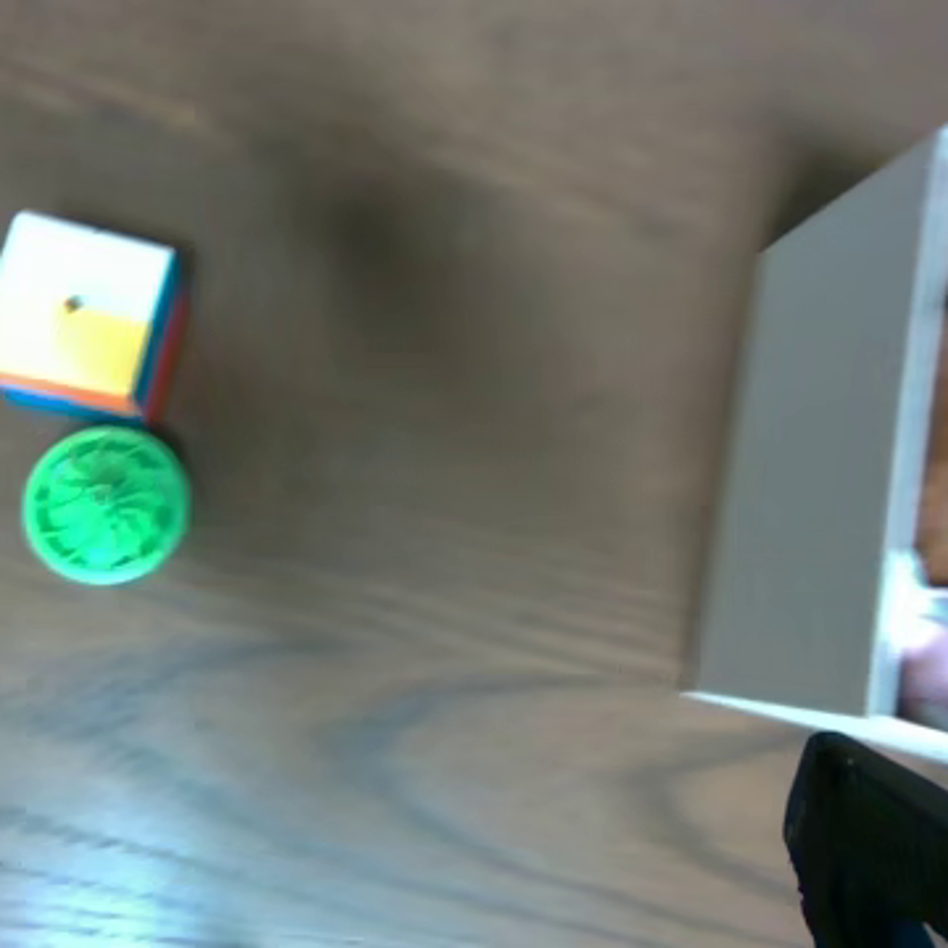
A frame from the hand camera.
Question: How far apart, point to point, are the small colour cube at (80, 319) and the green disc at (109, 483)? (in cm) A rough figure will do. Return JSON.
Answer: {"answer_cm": 5}

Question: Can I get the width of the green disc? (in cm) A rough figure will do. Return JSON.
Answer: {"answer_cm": 5}

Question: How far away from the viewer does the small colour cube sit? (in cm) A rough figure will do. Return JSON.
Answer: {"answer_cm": 26}

